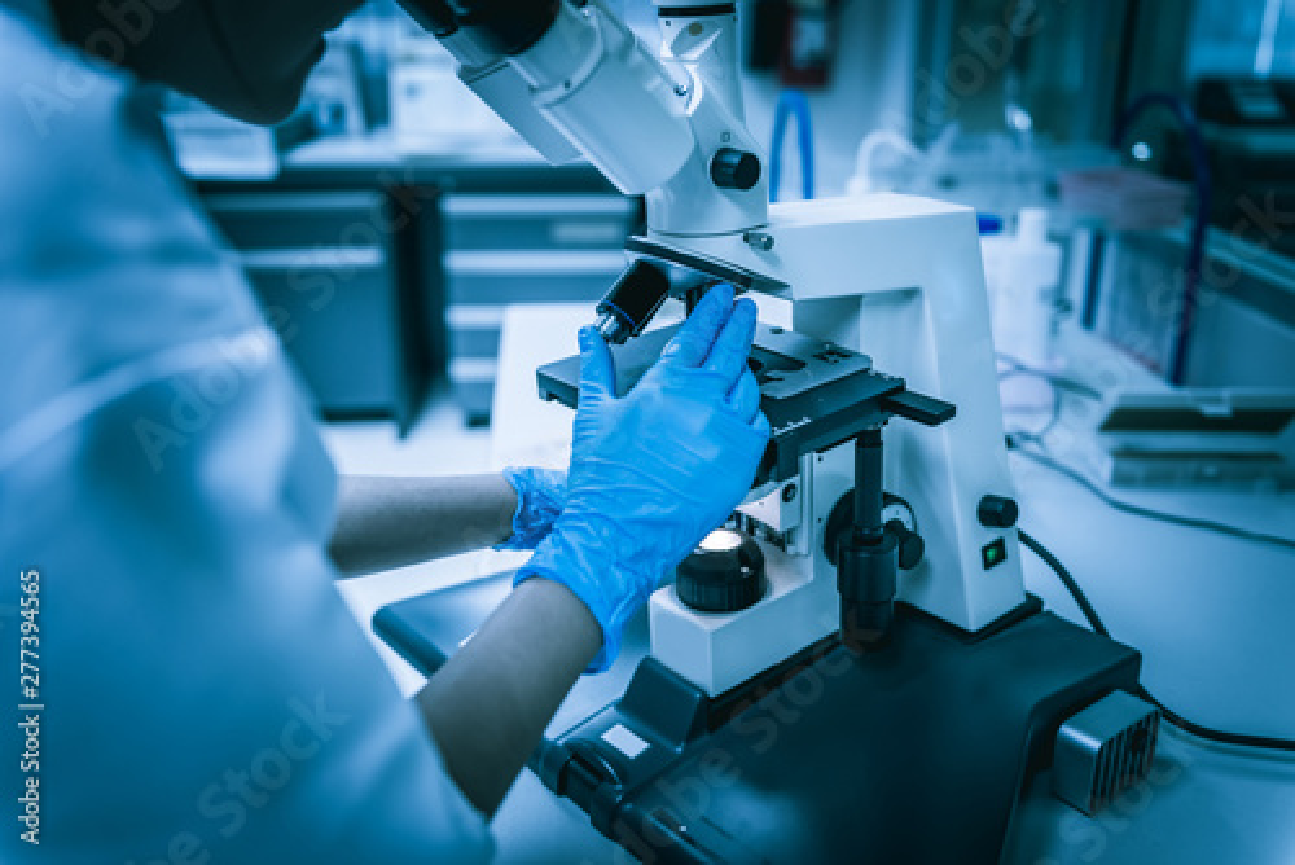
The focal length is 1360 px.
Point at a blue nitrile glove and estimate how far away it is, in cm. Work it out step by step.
Location: (653, 464)
Endpoints: (589, 669), (731, 291)
Size in the image = √((731 − 589)² + (669 − 291)²) = 404 px
Real size ≈ 19.2 cm
Depth = focal length × real size ÷ size in the image = 1360 × 19.2 ÷ 404 = 64.6 cm
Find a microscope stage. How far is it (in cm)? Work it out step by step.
Location: (786, 387)
Endpoints: (542, 366), (951, 413)
Size in the image = √((951 − 542)² + (413 − 366)²) = 412 px
Real size ≈ 20.9 cm
Depth = focal length × real size ÷ size in the image = 1360 × 20.9 ÷ 412 = 69.0 cm
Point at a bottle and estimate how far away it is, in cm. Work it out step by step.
Location: (1024, 304)
Endpoints: (1024, 208), (1024, 407)
Size in the image = 407 − 208 = 199 px
Real size ≈ 17.0 cm
Depth = focal length × real size ÷ size in the image = 1360 × 17.0 ÷ 199 = 116.2 cm
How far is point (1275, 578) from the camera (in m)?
0.891
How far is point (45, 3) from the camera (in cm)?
48.4
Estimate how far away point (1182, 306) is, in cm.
123.7
